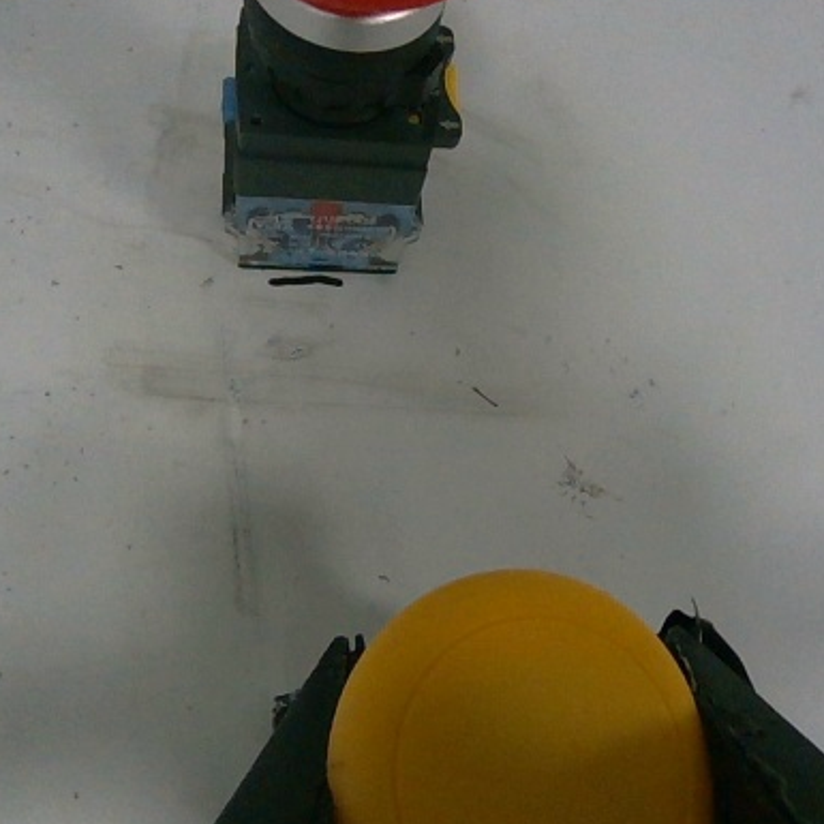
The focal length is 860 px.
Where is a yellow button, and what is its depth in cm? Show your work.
Position in the image: (521, 767)
Edge pixels: (330, 766), (707, 766)
Size in pixels = 707 − 330 = 377 px
Actual size ≈ 3.4 cm
Depth = focal length × actual size / size in pixels = 860 × 3.4 / 377 = 7.8 cm
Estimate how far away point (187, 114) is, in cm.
17.6
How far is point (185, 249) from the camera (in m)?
0.168
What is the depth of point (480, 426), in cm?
16.7
